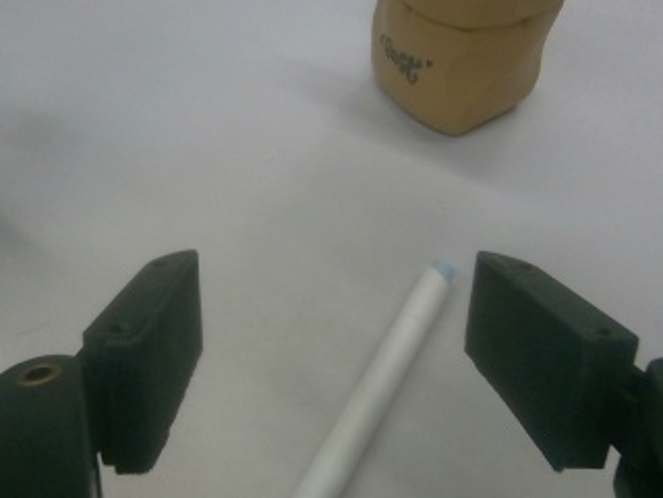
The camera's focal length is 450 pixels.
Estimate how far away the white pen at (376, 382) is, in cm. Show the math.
Physical size ≈ 1.2 cm
Opposite edges: (363, 375), (394, 393)
Size in pixels = sqrt((394 - 363)^2 + (393 - 375)^2) = 36 px
Distance from the camera = focal length * physical size / size in pixels = 450 * 1.2 / 36 = 15.0 cm
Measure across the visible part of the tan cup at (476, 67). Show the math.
Physical size ≈ 7.8 cm
Opposite edges: (373, 67), (539, 67)
Size in pixels = 539 - 373 = 166 px
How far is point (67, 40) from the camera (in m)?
0.318
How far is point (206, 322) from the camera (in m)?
0.187
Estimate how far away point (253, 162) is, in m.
0.233
